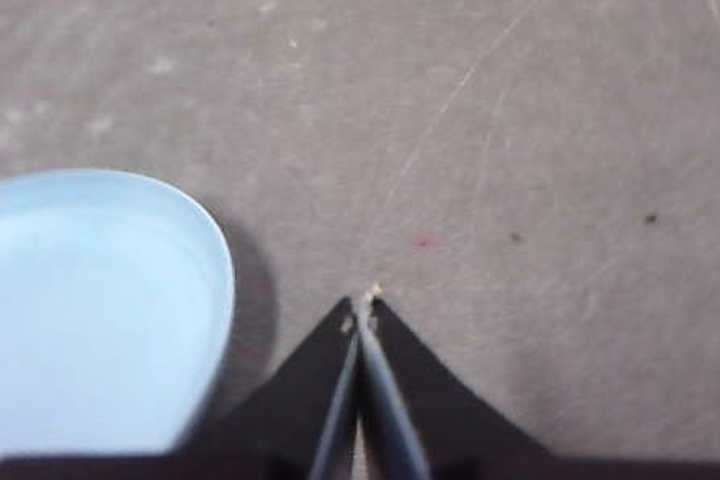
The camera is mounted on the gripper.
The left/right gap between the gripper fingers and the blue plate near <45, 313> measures 13 centimetres to the left.
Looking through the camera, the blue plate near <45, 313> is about 30 centimetres away.
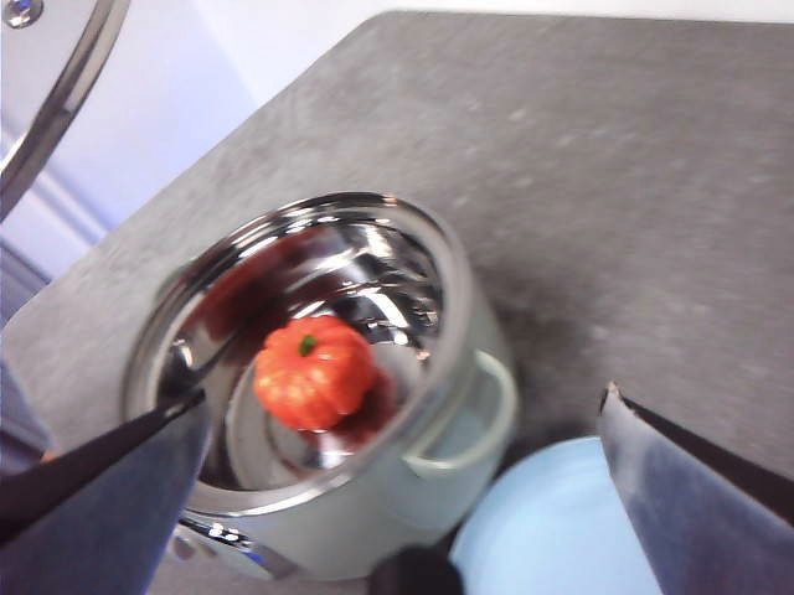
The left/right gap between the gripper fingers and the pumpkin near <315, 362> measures 6 centimetres to the left.
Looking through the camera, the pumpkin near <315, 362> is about 37 centimetres away.
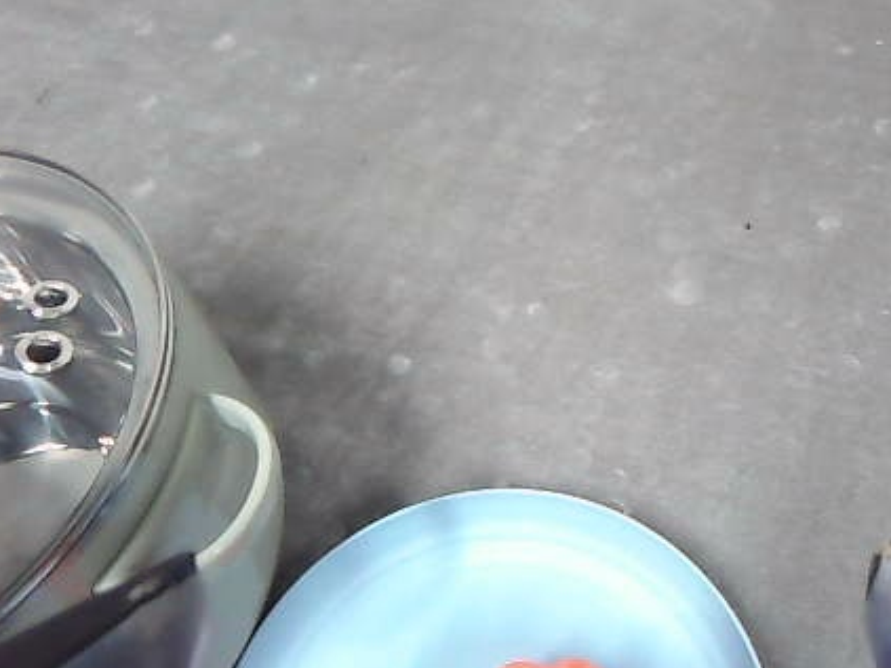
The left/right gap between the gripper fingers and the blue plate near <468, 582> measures 3 centimetres to the left.
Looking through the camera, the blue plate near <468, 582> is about 39 centimetres away.
